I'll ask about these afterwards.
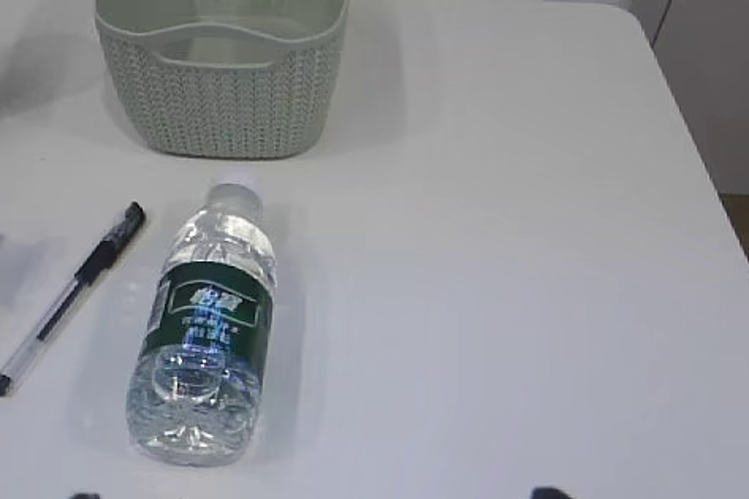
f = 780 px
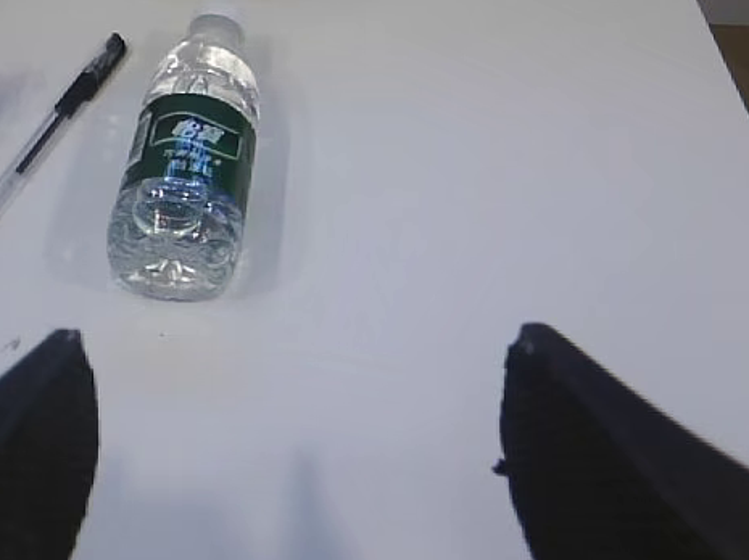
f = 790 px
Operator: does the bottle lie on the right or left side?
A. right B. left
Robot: B
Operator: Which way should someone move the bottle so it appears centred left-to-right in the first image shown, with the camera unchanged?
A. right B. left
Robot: A
